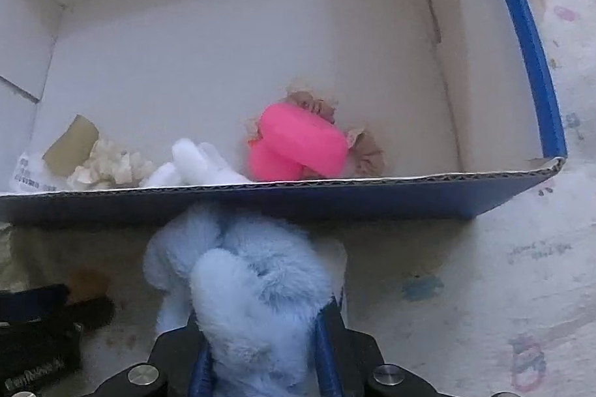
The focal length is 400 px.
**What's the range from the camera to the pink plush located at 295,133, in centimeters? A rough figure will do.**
About 19cm.

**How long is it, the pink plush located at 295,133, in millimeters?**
About 48mm.

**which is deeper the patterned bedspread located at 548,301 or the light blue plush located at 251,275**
The patterned bedspread.

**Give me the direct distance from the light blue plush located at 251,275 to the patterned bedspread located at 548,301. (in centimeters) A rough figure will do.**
About 15cm.

